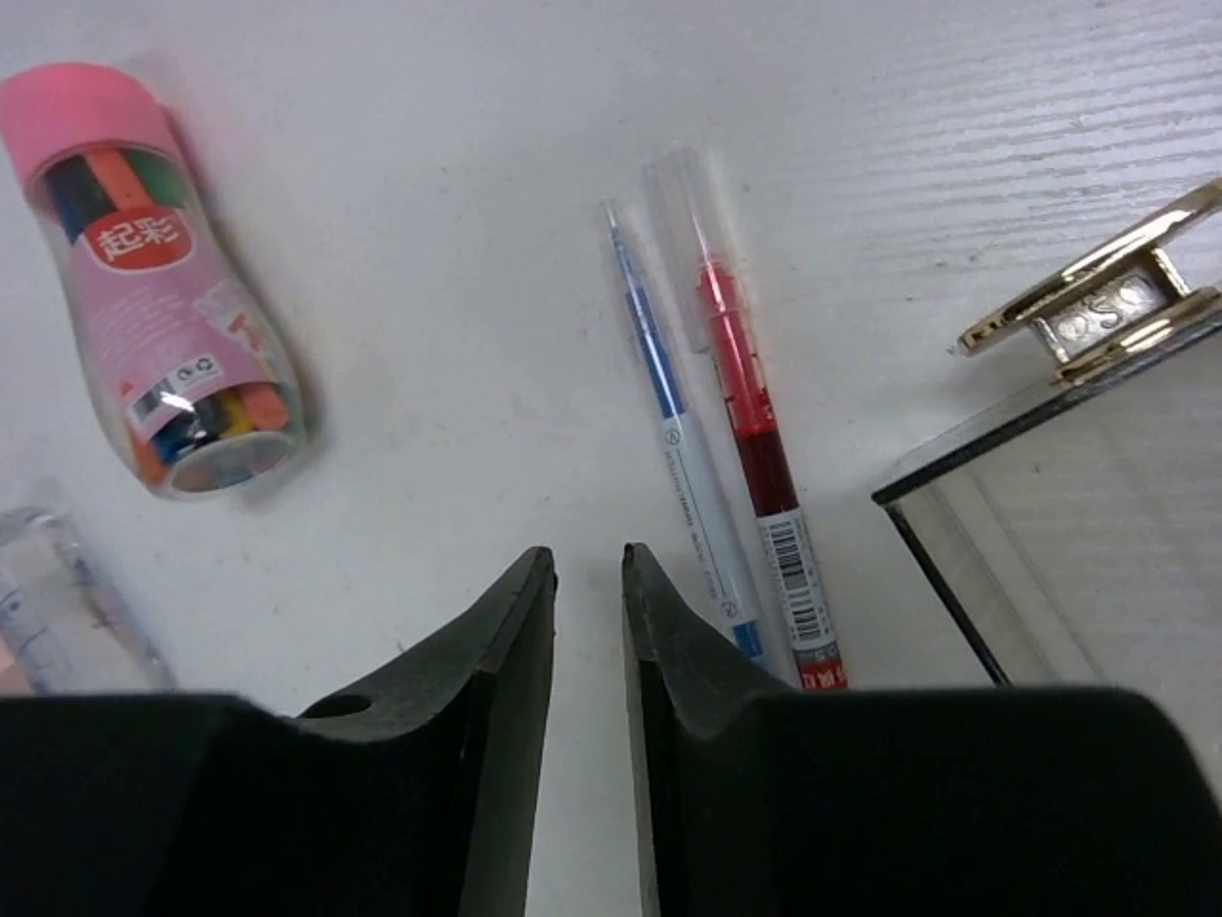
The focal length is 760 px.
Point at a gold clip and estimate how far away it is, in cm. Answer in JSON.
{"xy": [1121, 297], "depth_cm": 10.7}
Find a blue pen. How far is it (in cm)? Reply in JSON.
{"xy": [701, 501], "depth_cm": 17.3}
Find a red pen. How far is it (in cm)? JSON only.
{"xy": [684, 218], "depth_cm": 17.0}
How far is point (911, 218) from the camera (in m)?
0.15
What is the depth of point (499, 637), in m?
0.10
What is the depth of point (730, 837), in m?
0.03
